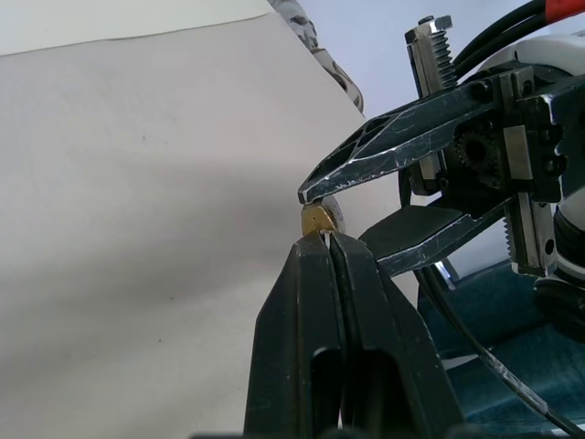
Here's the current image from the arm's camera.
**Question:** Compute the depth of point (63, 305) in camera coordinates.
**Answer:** 0.154 metres.

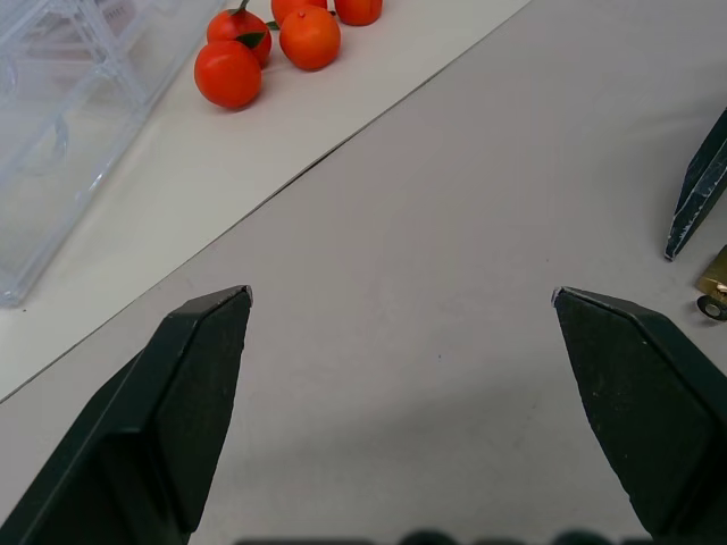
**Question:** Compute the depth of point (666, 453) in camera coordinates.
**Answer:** 0.067 metres.

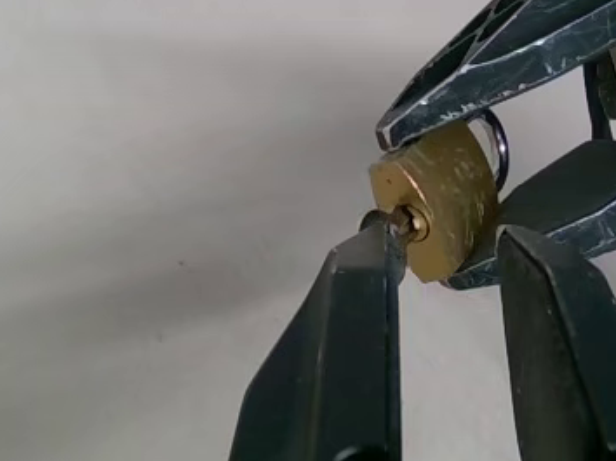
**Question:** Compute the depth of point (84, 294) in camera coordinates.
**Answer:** 0.181 metres.

